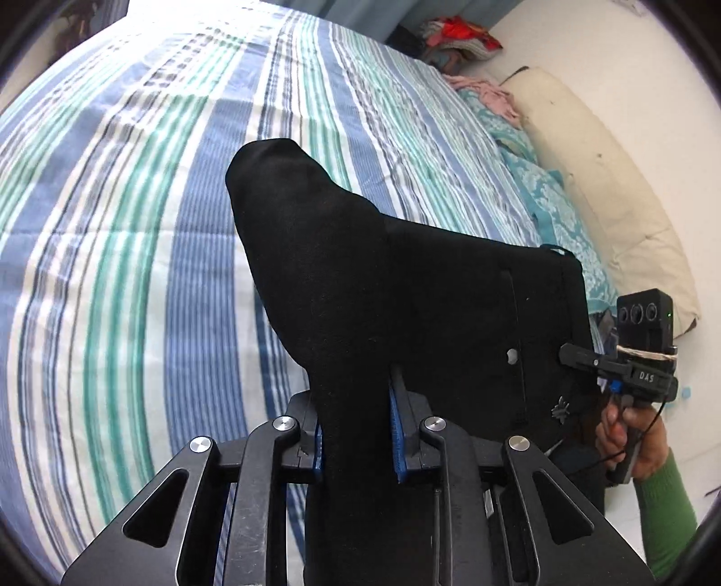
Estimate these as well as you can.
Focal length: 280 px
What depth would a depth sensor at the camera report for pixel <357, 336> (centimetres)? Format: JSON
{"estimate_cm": 11.5}
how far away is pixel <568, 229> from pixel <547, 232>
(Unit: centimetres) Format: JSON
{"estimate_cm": 9.8}
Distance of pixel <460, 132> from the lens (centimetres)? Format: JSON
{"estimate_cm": 74.9}
